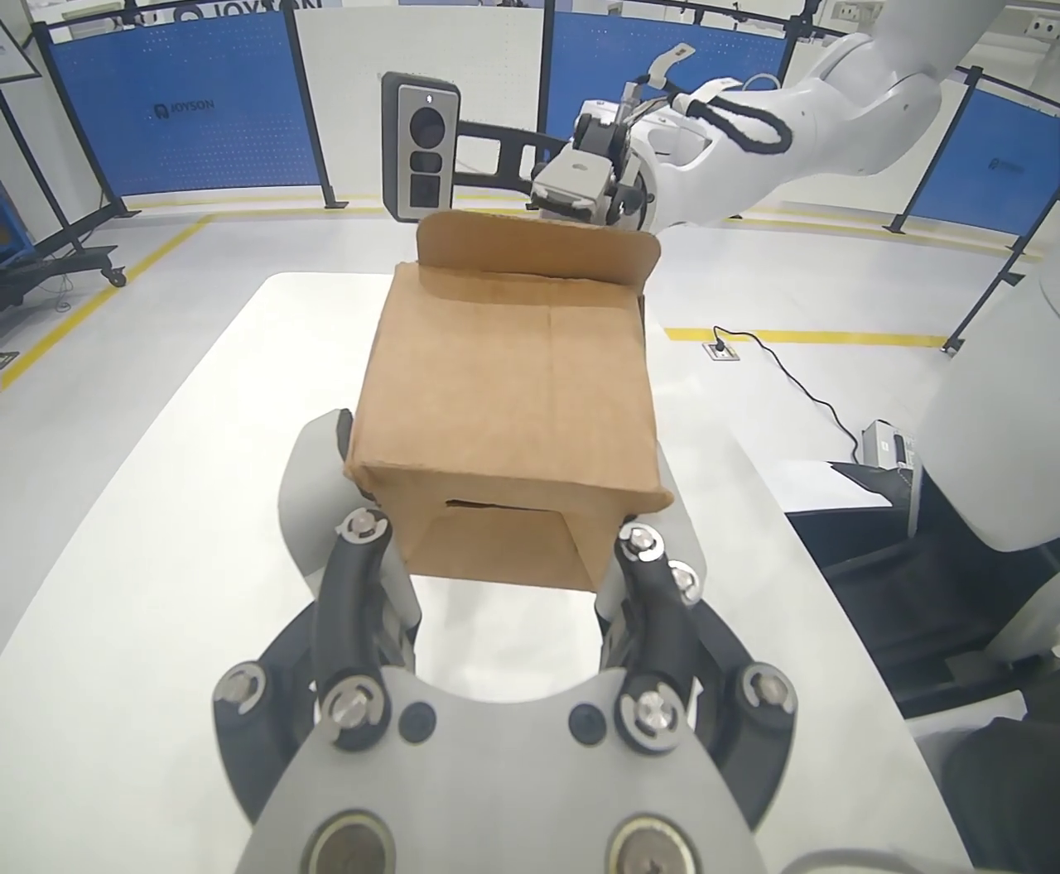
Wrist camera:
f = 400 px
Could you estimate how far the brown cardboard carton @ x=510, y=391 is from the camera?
about 10.4 cm
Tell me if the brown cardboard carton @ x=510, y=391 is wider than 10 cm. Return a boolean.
false
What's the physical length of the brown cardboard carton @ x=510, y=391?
about 12.0 cm
